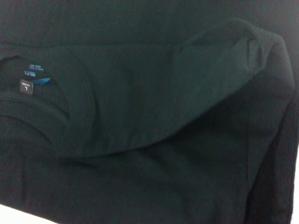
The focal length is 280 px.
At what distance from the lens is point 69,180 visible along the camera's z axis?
258 millimetres

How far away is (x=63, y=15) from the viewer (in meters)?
0.34

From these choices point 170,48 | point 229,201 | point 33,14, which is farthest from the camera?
point 33,14

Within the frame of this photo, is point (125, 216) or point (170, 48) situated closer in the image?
point (125, 216)

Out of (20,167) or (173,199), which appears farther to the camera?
(20,167)

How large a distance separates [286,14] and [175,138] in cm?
14.4

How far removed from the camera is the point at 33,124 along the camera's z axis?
0.969ft

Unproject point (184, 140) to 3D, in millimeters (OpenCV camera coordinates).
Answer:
(27, 24, 239)

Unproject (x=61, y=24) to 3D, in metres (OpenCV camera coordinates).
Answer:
(-0.106, -0.105, 0.336)

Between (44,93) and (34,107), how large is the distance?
0.02 m

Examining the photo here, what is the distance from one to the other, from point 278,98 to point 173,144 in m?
0.09

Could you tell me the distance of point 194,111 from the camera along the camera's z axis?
242 millimetres

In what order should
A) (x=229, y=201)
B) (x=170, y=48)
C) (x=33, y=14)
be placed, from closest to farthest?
1. (x=229, y=201)
2. (x=170, y=48)
3. (x=33, y=14)

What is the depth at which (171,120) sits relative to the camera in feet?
0.81

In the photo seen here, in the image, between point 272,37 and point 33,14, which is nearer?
point 272,37

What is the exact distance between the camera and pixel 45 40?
0.34 meters

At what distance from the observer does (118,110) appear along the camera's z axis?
271 mm

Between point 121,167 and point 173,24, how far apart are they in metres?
0.15

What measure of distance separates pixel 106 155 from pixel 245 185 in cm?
12.2

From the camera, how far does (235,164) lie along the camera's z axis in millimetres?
219

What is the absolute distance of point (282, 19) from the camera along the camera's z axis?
9.64 inches

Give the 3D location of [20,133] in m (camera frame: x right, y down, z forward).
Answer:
(-0.138, 0.021, 0.298)

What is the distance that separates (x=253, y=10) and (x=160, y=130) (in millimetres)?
138
